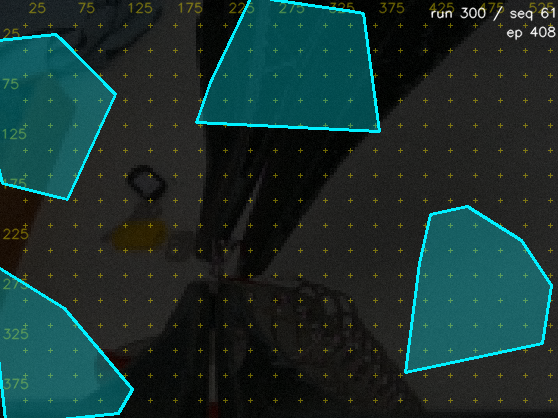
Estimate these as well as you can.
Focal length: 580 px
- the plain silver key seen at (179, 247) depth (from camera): 401 millimeters
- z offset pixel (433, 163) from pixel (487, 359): 84 millimeters
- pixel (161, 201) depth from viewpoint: 436 millimeters
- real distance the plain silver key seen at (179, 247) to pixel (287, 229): 259 millimeters
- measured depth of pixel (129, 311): 382 millimeters
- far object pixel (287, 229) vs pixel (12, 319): Pixel (12, 319)
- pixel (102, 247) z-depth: 427 millimeters
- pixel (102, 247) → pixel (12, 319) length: 84 millimeters
